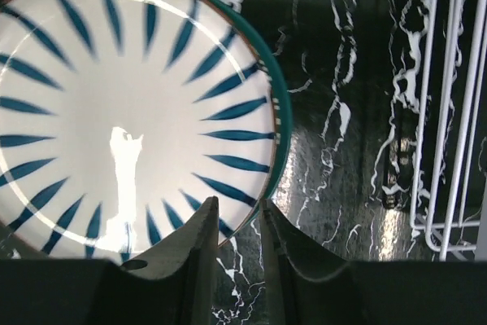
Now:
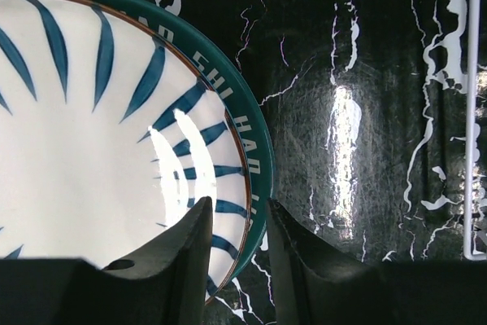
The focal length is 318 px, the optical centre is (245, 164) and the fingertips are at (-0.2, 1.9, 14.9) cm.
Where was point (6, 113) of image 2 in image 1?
[93, 61]
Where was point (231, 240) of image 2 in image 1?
[250, 194]
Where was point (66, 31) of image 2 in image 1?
[161, 8]
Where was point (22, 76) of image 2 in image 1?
[115, 34]
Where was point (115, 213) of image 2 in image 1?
[157, 160]
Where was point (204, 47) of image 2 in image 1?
[257, 43]
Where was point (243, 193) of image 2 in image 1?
[269, 153]
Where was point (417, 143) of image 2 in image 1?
[383, 142]
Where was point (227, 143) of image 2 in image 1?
[262, 114]
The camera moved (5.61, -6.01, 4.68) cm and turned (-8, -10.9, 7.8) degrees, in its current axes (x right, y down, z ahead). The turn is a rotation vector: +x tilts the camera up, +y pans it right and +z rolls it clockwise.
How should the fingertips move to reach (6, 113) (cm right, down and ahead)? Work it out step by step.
In image 1: (93, 61)
Lens distortion: small
Corrected for the turn = (93, 61) rotated by (8, 10.9, -7.8) degrees = (141, 37)
Shift in x = 141 − 6 = 135 px
Pixels from centre = 141 − 245 = -104 px
Depth = (focal length × move right − pixels from centre × move ahead) / shift = (318 × 5.61 − (-104) × 4.68) / 135 = (1783.98 − (-486.72)) / 135 = 2270.7 / 135 = 16.8 cm
Right of the camera ≈ -12.9 cm
Down from the camera ≈ -2.7 cm
From the fingertips = (right, down, depth) − fingertips = (-12.9, -2.7, 16.8) − (-0.2, 1.9, 14.9) = (-12.7, -4.6, 1.9) cm
Is that point where the fingertips would close? no
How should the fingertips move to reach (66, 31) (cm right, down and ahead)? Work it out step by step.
In image 1: (161, 8)
Lens distortion: small
Corrected for the turn = (161, 8) rotated by (8, 10.9, -7.8) degrees = (195, -34)
Shift in x = 195 − 66 = 129 px
Pixels from centre = 195 − 245 = -50 px
Depth = (focal length × move right − pixels from centre × move ahead) / shift = (318 × 5.61 − (-50) × 4.68) / 129 = (1783.98 − (-234)) / 129 = 2017.98 / 129 = 15.6 cm
Right of the camera = (x − centre x) × depth / focal length = (66 − 245) × 15.6 / 318 = -8.8 cm
Down from the camera = (y − centre y) × depth / focal length = (31 − 164) × 15.6 / 318 = -6.5 cm
From the fingertips = (right, down, depth) − fingertips = (-8.8, -6.5, 15.6) − (-0.2, 1.9, 14.9) = (-8.6, -8.4, 0.7) cm
Is that point where the fingertips would close? no
